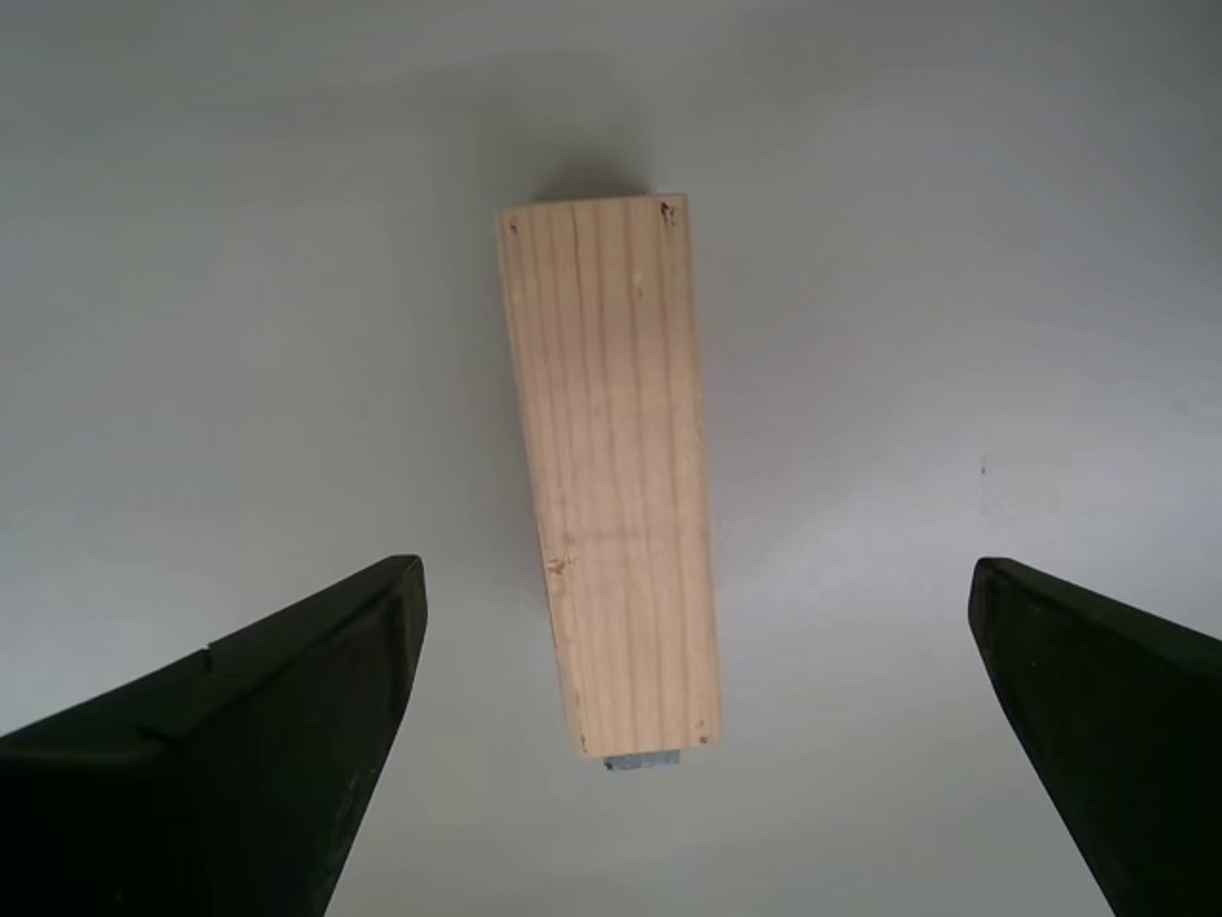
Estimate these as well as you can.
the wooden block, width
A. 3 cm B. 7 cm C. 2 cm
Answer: A
